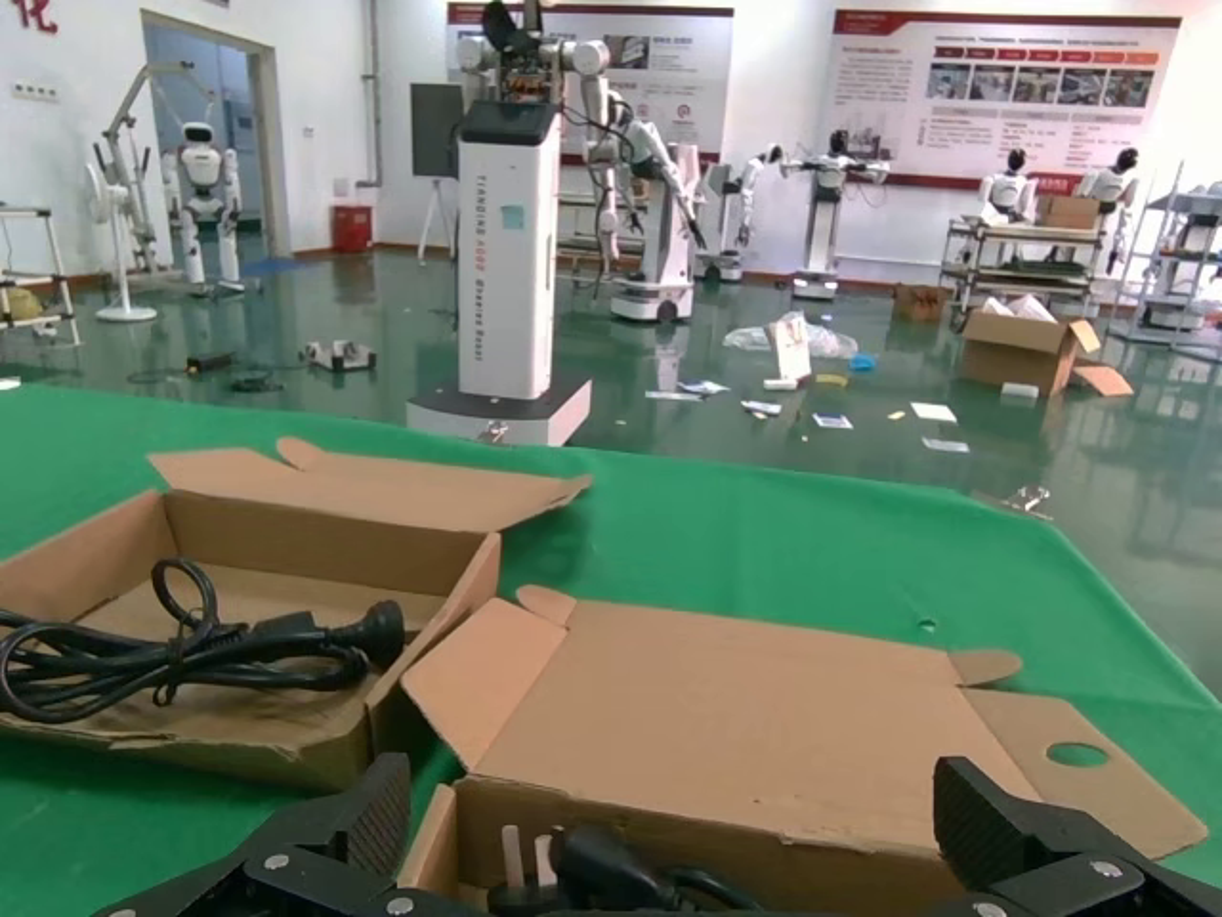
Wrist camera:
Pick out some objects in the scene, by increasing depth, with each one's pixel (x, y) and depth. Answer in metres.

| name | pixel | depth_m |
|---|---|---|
| open cardboard box | [795, 767] | 0.321 |
| black power cable | [54, 673] | 0.349 |
| open cardboard box | [329, 535] | 0.509 |
| white mobile robot | [508, 138] | 2.420 |
| open cardboard box | [999, 350] | 4.588 |
| clear plastic bag | [821, 341] | 5.024 |
| white humanoid robot | [212, 174] | 5.131 |
| white humanoid robot | [663, 287] | 5.466 |
| white humanoid robot | [1116, 190] | 5.582 |
| white humanoid robot | [1011, 193] | 5.944 |
| wall poster | [944, 100] | 6.226 |
| open cardboard box | [911, 302] | 6.326 |
| wall poster | [671, 65] | 6.634 |
| white humanoid robot | [818, 277] | 6.790 |
| white humanoid robot | [724, 264] | 6.947 |
| red box | [352, 226] | 7.107 |

